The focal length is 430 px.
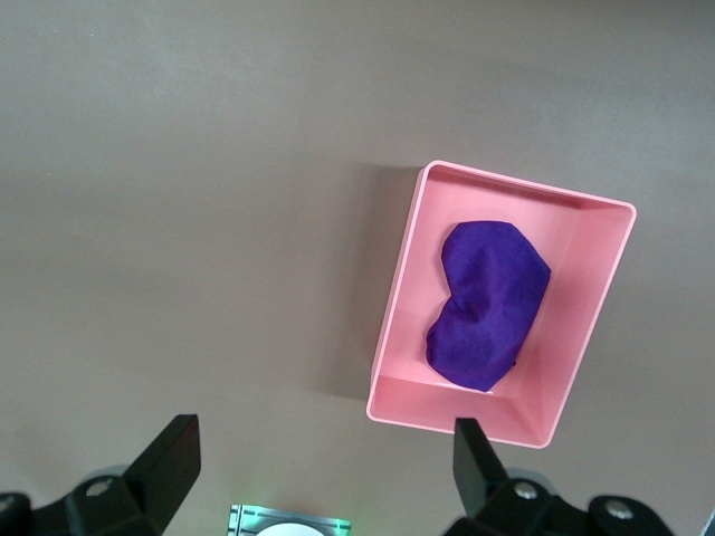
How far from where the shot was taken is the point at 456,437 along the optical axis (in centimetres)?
14.2

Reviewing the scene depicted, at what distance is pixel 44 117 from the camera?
0.527 m

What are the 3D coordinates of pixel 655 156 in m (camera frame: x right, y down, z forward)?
(0.378, -0.145, 0.549)

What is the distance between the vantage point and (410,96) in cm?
52.6

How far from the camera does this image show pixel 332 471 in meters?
0.670

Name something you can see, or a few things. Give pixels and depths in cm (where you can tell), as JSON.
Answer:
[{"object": "cloth", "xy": [486, 302], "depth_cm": 56.3}, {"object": "pink bin", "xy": [400, 290]}]

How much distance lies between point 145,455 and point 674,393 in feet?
2.468

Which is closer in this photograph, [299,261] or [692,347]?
[299,261]

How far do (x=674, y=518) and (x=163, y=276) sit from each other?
879 millimetres

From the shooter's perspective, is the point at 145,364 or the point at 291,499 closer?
the point at 145,364

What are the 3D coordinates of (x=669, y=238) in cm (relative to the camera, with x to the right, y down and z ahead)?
(41.7, -4.2, 57.7)

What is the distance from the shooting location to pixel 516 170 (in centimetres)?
55.2

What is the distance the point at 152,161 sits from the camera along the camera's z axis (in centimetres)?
54.1

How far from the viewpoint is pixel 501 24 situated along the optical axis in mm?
506

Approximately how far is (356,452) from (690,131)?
2.078 ft

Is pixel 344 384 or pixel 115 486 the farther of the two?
pixel 344 384

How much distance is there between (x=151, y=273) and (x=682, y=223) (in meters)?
0.714

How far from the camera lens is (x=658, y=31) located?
510 mm
